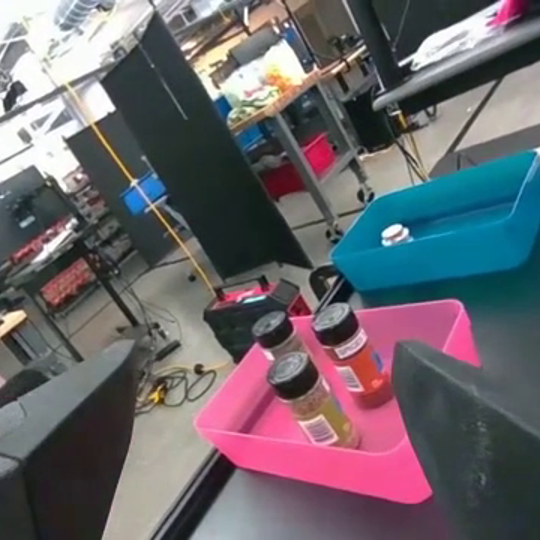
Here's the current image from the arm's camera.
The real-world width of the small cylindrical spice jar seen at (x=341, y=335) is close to 40 millimetres.
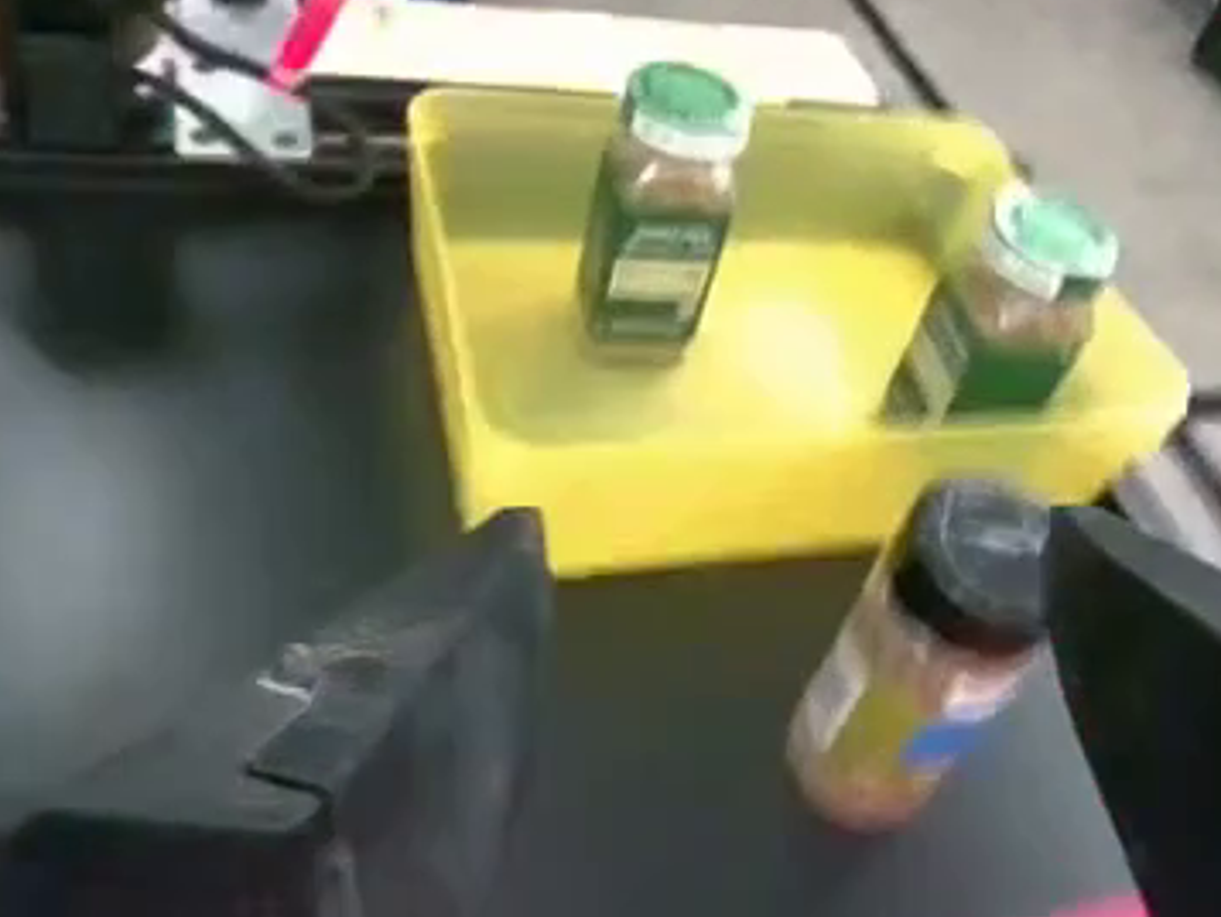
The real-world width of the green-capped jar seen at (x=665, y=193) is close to 46 millimetres.
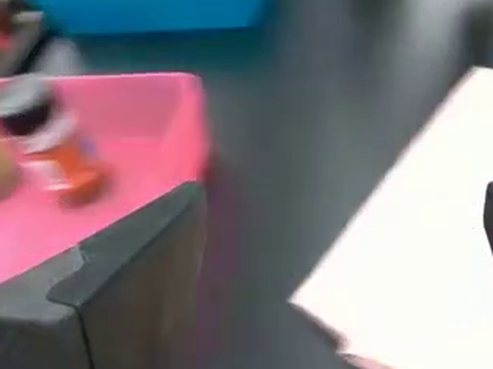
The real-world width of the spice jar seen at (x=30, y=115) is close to 42 millimetres.
